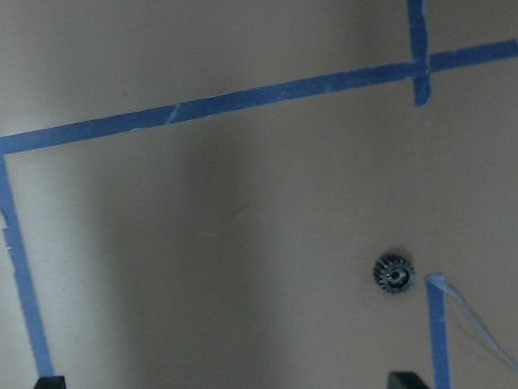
Is the small black toothed bearing gear's width under 1.1 cm? Reply YES or NO.
NO
